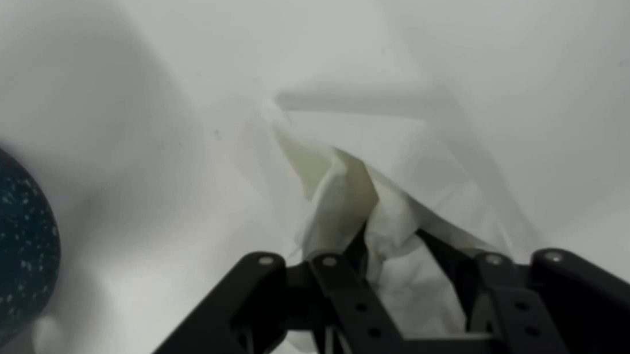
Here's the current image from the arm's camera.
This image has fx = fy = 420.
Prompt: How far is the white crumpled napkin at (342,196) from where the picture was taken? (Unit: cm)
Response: Depth: 16.3 centimeters.

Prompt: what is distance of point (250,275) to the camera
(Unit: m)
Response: The camera is 0.118 meters from point (250,275).

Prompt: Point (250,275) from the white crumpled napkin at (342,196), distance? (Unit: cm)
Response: Estimated: 5.7 centimeters.

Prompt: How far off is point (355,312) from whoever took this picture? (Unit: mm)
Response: 95 millimeters.

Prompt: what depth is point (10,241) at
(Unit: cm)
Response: 14.5 centimeters or so.

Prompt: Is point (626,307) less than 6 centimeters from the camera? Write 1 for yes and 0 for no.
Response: 0

